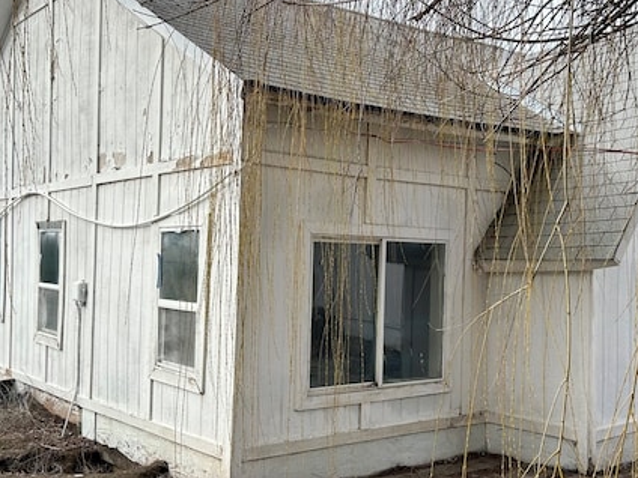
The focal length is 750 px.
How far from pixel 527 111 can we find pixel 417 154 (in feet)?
12.3

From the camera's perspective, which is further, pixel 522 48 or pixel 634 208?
pixel 634 208

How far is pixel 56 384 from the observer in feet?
27.4

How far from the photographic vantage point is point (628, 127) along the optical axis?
4.28 metres

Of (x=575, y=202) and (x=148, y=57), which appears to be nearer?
(x=575, y=202)

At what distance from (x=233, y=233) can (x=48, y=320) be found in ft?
13.7

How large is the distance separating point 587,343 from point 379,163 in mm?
2492

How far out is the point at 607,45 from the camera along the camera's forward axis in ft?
9.04

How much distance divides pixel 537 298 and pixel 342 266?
304 centimetres

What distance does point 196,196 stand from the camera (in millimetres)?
6203

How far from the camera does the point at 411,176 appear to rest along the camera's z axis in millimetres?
6758

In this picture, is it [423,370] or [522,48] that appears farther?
[423,370]

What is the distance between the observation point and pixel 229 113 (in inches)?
157

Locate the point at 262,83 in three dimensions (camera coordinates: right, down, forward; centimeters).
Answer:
(-25, -69, 334)

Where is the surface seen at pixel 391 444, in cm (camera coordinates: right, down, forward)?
(65, 183, 665)

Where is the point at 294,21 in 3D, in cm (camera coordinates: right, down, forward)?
(-10, -87, 302)

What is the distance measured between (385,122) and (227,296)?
2.57 meters

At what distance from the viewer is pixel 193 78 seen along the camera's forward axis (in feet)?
20.4

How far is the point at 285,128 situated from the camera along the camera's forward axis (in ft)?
18.1

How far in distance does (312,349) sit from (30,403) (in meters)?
4.52

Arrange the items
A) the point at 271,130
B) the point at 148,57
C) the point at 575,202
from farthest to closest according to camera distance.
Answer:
the point at 148,57
the point at 271,130
the point at 575,202

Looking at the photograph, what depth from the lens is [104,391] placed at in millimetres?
7379

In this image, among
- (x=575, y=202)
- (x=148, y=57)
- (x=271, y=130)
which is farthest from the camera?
(x=148, y=57)
